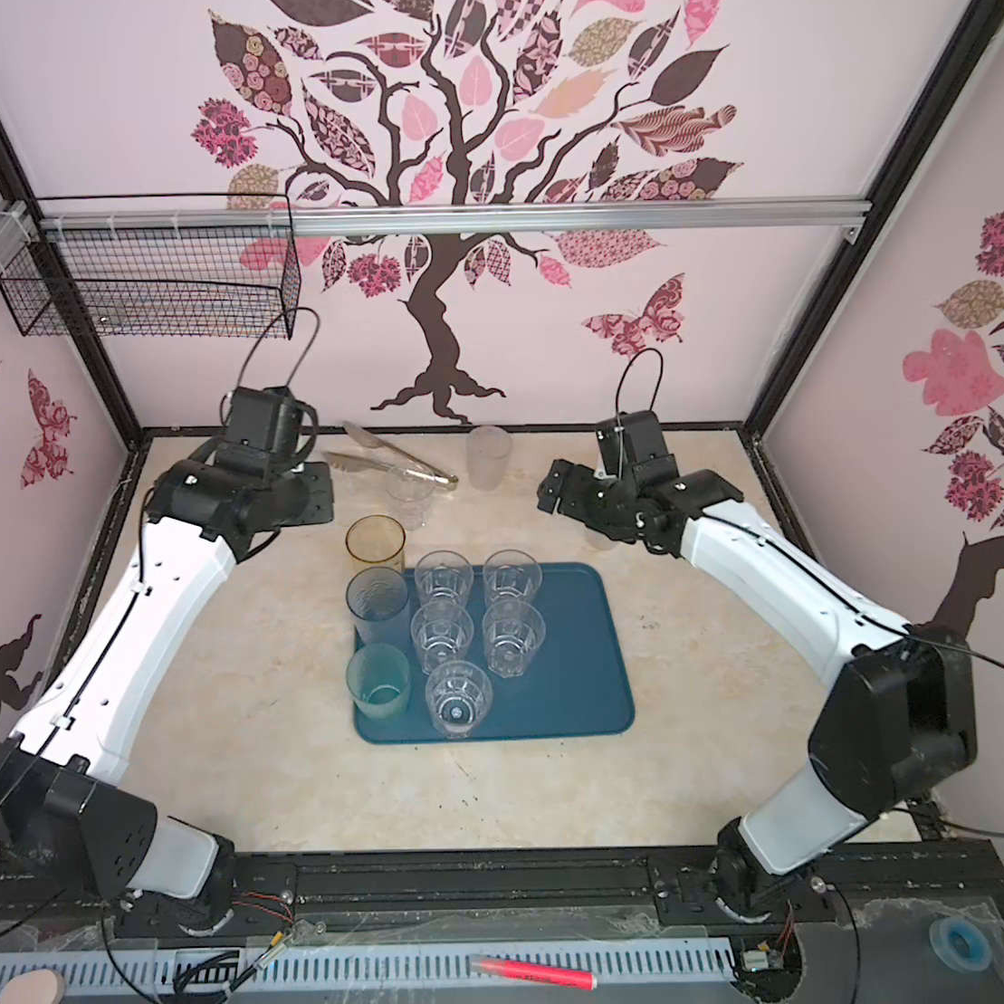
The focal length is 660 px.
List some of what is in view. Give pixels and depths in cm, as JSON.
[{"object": "clear glass near pink", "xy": [442, 577], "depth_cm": 97.8}, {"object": "clear glass", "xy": [410, 495], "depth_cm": 112.4}, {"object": "clear tumbler glass", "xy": [509, 629], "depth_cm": 94.9}, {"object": "clear glass back tall", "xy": [489, 447], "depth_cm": 111.2}, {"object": "green plastic cup", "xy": [377, 674], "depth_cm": 86.6}, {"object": "grey blue plastic cup", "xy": [377, 597], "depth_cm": 92.0}]
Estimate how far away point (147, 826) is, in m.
0.473
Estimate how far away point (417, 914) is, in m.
0.744
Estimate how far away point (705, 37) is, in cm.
78.5
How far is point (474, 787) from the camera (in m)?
0.841
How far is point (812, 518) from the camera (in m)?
1.148
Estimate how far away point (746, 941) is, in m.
0.743
